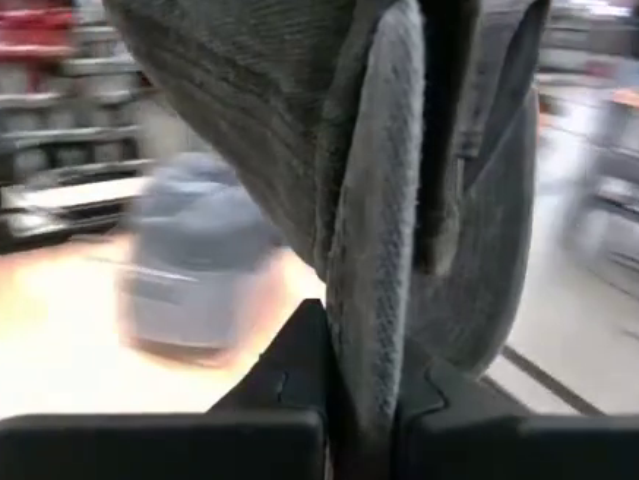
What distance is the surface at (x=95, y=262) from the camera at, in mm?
591 mm, roughly.
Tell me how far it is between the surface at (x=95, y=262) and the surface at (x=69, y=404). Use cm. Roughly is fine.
About 24 cm apart.
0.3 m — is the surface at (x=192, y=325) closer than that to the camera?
No.
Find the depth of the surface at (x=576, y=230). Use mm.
About 3026 mm.
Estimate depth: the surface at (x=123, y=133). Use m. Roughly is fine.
The depth is 2.34 m.
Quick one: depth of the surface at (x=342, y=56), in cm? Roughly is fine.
8 cm or so.
